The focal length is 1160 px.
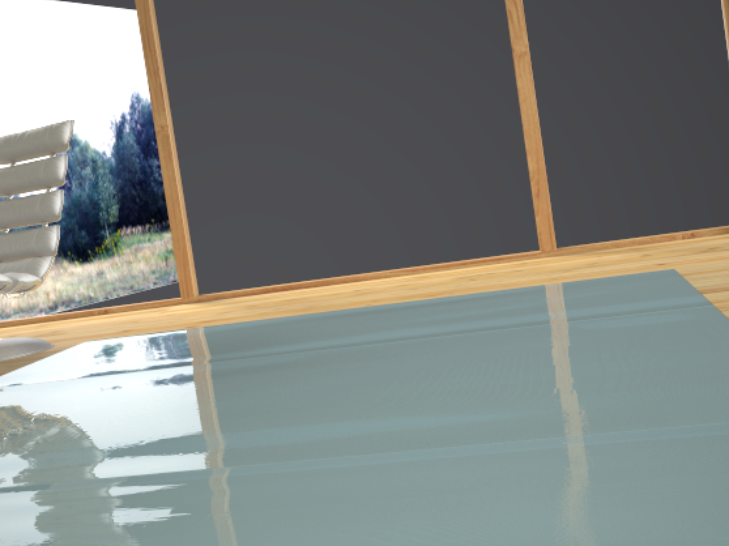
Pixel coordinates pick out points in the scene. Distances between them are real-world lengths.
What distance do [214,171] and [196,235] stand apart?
1.17 feet

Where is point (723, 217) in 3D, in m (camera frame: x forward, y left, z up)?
(5.71, -1.69, 0.27)

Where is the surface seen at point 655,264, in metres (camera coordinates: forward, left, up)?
(4.78, -1.16, 0.03)

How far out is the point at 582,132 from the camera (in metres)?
5.76

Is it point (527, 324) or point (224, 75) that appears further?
point (224, 75)

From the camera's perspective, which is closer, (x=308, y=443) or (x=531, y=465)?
(x=531, y=465)

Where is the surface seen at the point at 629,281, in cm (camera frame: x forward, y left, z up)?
(432, -95, -3)

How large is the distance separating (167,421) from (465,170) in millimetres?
3359

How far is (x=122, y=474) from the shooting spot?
2260 mm

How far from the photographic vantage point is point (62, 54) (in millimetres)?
6129

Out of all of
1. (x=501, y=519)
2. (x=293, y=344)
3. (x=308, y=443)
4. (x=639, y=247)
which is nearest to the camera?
(x=501, y=519)

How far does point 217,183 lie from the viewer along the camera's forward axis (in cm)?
607

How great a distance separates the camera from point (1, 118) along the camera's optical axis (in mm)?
6222

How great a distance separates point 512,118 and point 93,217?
228 cm

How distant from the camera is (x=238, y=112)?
19.7 ft

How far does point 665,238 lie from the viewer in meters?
5.73

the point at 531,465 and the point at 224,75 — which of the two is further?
the point at 224,75

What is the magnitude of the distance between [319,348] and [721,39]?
2.97m

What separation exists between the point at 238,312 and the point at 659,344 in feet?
8.70

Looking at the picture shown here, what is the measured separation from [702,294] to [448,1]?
8.51ft

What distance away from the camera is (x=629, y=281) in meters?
4.32

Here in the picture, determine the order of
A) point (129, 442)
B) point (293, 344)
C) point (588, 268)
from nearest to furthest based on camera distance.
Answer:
point (129, 442) < point (293, 344) < point (588, 268)

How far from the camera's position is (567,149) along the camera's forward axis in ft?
19.0
